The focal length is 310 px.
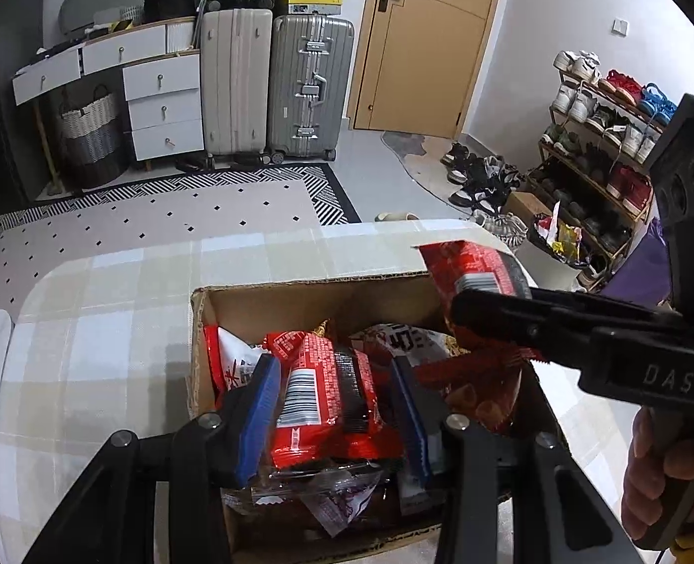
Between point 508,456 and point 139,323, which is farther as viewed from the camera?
point 139,323

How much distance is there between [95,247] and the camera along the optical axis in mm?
1071

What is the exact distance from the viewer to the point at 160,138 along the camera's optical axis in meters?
1.390

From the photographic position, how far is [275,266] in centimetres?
39.5

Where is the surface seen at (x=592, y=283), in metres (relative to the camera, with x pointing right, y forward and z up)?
(1.527, 1.451, -0.003)

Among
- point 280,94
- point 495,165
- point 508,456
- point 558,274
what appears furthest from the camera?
point 495,165

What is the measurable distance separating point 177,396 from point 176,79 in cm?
166.4

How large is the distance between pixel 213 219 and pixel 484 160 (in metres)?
2.052

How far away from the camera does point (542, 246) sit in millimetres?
1067

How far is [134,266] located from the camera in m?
0.347

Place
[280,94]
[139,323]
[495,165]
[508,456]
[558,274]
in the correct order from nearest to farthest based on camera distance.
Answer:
1. [508,456]
2. [139,323]
3. [558,274]
4. [280,94]
5. [495,165]

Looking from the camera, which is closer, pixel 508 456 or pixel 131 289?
pixel 508 456

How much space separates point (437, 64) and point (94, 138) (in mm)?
2610

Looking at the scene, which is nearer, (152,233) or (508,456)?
(508,456)

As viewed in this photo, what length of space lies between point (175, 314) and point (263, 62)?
1.587 m

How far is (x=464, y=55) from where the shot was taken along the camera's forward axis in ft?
6.672

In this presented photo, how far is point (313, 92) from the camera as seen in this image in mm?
1489

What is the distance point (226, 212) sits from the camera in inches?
53.21

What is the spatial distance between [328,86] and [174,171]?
1.042 meters

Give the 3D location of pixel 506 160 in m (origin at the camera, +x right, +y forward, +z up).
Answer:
(1.443, 2.340, 1.093)

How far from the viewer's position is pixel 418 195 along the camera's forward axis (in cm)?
174.2

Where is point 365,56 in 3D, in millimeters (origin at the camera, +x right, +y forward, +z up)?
(163, 1862, 1710)

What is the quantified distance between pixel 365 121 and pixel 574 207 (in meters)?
1.742
